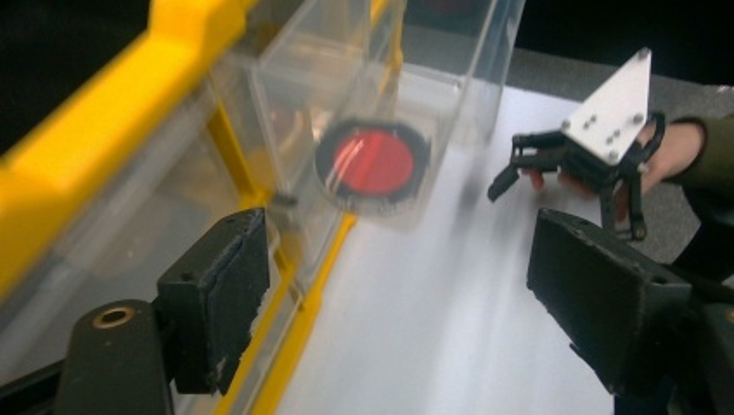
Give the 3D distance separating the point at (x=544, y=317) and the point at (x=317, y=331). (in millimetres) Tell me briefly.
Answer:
As the crow flies, the point at (x=544, y=317) to the point at (x=317, y=331) is 228mm.
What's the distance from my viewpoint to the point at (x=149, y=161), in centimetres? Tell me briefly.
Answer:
Measured from the camera, the point at (x=149, y=161) is 10.8cm away.
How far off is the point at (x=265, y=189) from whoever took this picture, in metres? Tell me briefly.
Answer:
The distance from the camera to the point at (x=265, y=189) is 0.182m.
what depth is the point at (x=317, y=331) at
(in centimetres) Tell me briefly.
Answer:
The depth of the point at (x=317, y=331) is 36.9cm.
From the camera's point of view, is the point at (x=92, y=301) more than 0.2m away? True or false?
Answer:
false
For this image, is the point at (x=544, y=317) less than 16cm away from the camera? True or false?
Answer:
false
